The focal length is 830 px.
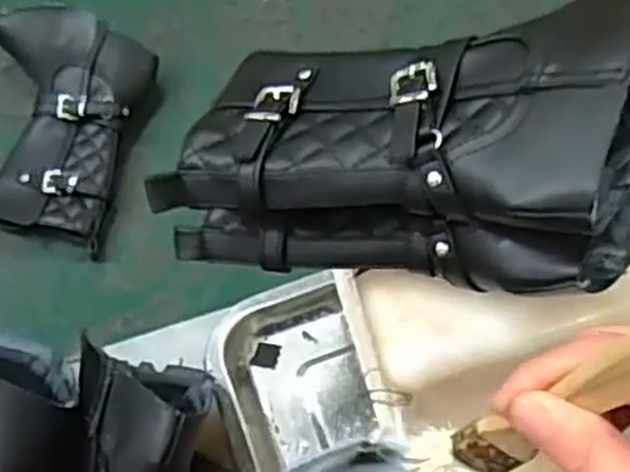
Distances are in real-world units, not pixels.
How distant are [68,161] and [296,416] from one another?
298mm

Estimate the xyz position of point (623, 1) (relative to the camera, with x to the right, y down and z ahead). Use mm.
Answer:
(128, -97, 339)

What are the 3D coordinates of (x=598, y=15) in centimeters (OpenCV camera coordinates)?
(11.6, -9.0, 33.4)

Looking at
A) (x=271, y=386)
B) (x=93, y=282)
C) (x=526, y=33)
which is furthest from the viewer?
(x=93, y=282)

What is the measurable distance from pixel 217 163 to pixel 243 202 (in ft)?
0.07

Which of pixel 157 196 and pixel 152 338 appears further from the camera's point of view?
pixel 152 338

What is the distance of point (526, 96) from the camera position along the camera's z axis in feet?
1.05

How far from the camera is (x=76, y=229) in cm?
67.4

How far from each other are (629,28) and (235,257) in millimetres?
200

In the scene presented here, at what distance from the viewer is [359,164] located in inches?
13.31

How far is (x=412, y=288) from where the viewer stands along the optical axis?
38.4cm

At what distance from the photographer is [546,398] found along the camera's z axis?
23.5 centimetres

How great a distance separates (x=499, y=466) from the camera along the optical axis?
27.8 centimetres

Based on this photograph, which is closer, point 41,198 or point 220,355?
point 220,355

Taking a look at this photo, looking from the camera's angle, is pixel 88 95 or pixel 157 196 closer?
pixel 157 196

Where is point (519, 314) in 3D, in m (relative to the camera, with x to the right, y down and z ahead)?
(0.095, 0.036, 0.374)

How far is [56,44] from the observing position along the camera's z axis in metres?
0.74

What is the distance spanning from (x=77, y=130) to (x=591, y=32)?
19.12 inches

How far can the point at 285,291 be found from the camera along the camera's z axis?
0.57 m

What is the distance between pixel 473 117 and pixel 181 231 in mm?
152

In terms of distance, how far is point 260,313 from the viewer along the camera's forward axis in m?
0.56

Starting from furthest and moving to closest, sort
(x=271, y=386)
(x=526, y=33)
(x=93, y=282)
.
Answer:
(x=93, y=282) > (x=271, y=386) > (x=526, y=33)

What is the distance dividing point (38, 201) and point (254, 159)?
38.6cm
